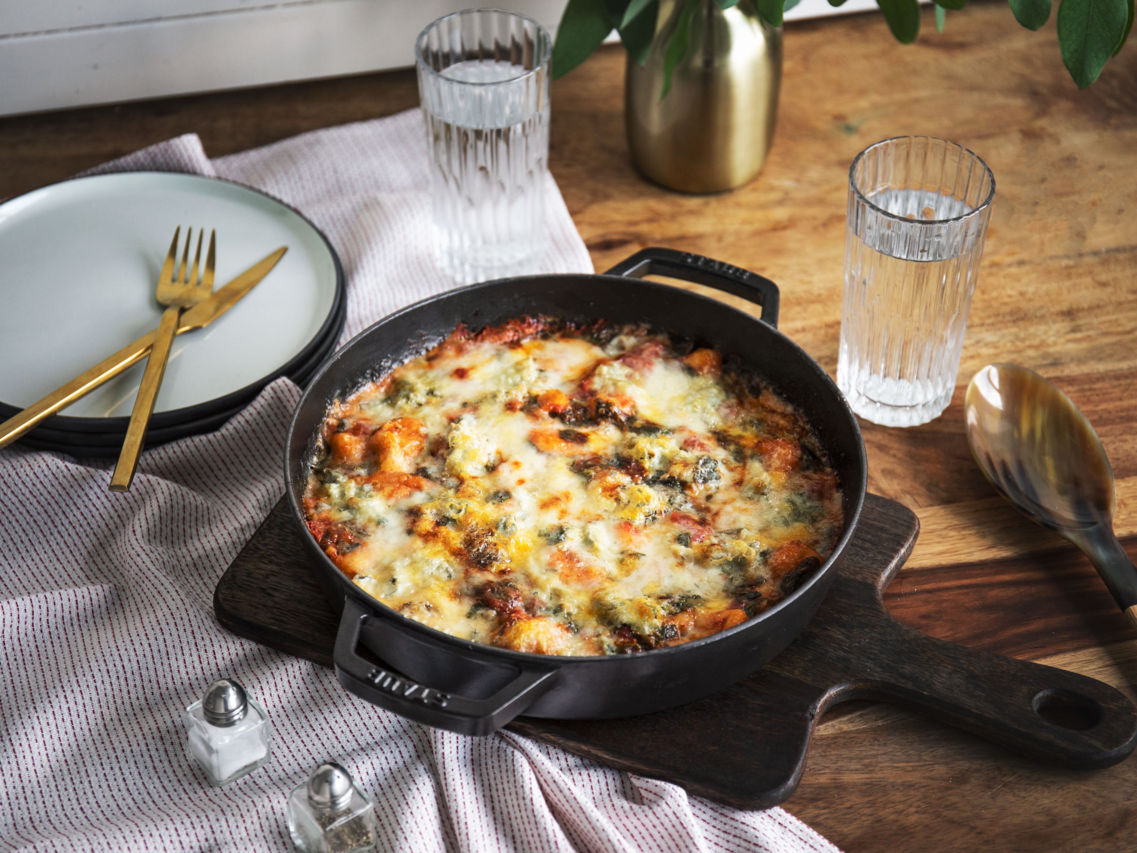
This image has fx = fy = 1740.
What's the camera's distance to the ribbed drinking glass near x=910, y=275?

839 millimeters.

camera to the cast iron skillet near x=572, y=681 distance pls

679 millimeters.

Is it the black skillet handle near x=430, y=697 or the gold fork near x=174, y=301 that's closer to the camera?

The black skillet handle.

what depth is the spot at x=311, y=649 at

745 millimeters.

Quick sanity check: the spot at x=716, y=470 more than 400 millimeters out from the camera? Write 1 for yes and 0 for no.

1

